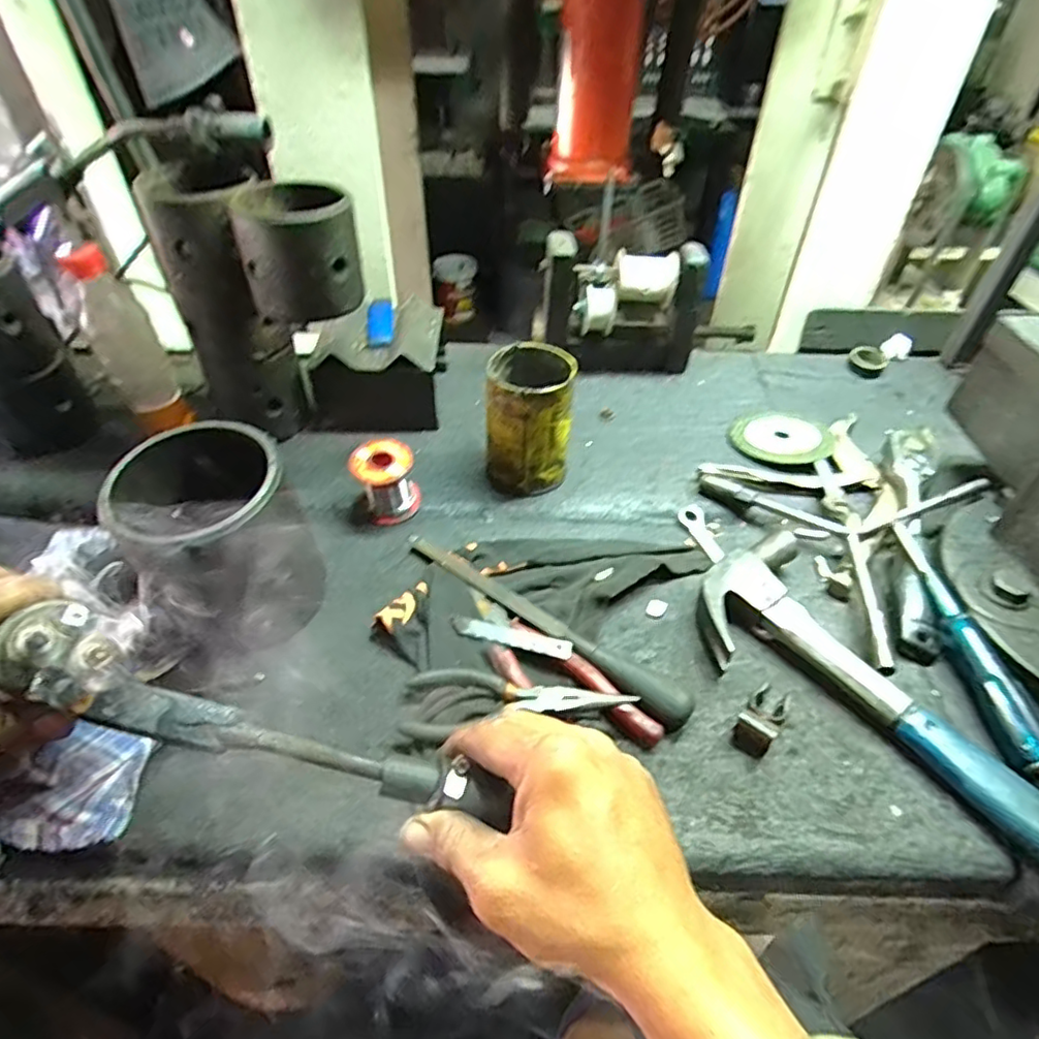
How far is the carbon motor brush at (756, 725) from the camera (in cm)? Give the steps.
Edges: (786, 695), (748, 756)
Real size across the line of sight ~ 4.7 cm
Size in the image = sqrt((786 - 748)**2 + (756 - 695)**2) = 72 px
Focal length ~ 630 px
Distance = focal length * real size / size in the image = 630 * 4.7 / 72 = 41.1 cm
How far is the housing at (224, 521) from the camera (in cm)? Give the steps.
Edges: (166, 431), (257, 649)
Real size across the line of sight ~ 16.1 cm
Size in the image = sqrt((257 - 166)**2 + (649 - 431)**2) = 236 px
Distance = focal length * real size / size in the image = 630 * 16.1 / 236 = 43.0 cm
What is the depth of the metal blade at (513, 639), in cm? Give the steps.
Edges: (452, 622), (573, 651)
Real size across the line of sight ~ 9.0 cm
Size in the image = sqrt((573 - 452)**2 + (651 - 622)**2) = 124 px
Distance = focal length * real size / size in the image = 630 * 9.0 / 124 = 45.7 cm
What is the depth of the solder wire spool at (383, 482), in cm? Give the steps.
Edges: (371, 440), (407, 520)
Real size across the line of sight ~ 7.6 cm
Size in the image = sqrt((407 - 371)**2 + (520 - 440)**2) = 88 px
Distance = focal length * real size / size in the image = 630 * 7.6 / 88 = 54.4 cm
